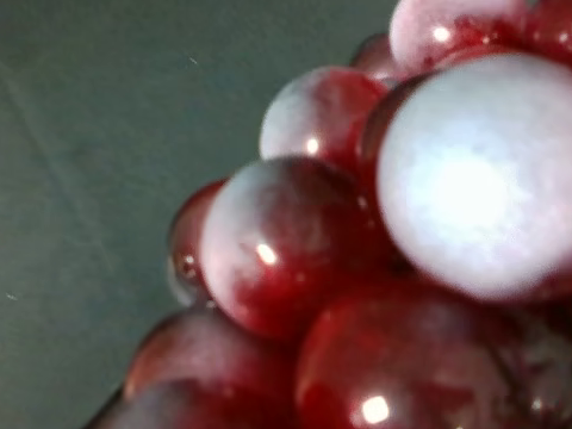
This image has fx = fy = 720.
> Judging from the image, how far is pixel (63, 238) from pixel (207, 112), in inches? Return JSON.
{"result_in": 3.7}
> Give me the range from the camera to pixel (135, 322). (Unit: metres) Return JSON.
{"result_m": 0.337}
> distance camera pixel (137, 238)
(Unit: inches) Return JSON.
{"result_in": 13.1}
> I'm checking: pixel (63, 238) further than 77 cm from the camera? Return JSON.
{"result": false}
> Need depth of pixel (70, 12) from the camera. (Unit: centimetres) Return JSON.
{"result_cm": 32.7}
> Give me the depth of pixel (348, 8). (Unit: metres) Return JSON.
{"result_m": 0.301}
